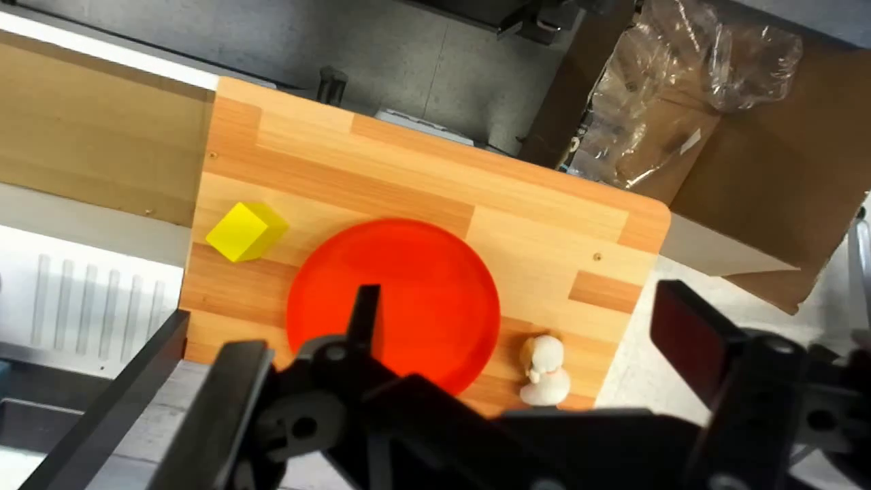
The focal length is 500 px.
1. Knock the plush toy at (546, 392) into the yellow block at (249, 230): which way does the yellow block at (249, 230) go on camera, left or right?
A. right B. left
B.
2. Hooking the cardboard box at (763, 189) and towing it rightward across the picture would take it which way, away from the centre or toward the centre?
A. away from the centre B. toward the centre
A.
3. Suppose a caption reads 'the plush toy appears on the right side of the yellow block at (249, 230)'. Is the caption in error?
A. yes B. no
B.
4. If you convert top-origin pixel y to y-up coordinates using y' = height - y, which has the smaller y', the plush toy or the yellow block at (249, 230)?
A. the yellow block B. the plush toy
B.
